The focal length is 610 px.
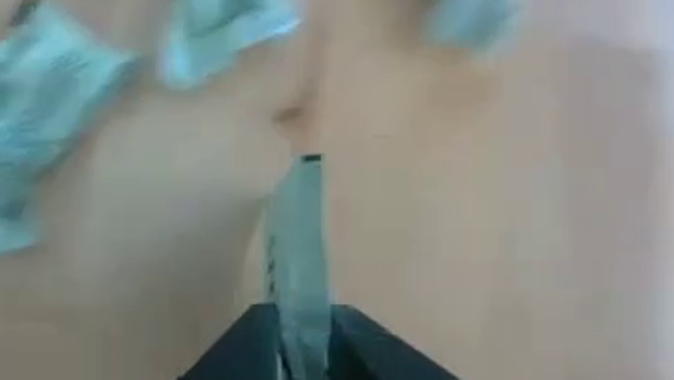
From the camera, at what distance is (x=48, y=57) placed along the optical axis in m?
0.120

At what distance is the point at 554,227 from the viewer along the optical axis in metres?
0.148

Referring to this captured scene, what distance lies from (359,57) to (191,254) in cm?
5.8

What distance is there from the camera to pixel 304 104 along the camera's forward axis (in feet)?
0.449

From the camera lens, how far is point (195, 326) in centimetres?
12.2

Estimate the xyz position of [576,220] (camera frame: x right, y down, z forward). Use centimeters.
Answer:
(5.5, 0.7, 15.0)

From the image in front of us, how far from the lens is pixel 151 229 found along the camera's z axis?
0.403ft

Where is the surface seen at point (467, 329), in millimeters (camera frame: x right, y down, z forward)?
(28, 31, 137)

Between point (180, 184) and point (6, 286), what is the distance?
40 millimetres

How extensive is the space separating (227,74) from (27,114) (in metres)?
0.042

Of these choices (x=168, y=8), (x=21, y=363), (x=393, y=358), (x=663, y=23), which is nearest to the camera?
(x=393, y=358)

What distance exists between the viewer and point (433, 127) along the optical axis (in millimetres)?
144

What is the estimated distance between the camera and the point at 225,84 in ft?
0.436

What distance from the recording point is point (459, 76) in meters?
0.149

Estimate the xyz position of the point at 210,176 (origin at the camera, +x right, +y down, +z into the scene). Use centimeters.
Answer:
(-2.7, -0.3, 12.8)

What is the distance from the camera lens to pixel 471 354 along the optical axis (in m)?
0.136

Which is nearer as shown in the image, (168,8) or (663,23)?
(168,8)

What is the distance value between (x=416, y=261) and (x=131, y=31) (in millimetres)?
79

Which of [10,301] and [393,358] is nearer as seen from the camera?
[393,358]

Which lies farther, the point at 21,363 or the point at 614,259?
the point at 614,259

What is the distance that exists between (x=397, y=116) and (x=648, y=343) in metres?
0.078

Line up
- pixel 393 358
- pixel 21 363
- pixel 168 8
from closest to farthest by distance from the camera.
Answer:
pixel 393 358 < pixel 21 363 < pixel 168 8

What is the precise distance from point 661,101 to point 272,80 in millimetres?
96
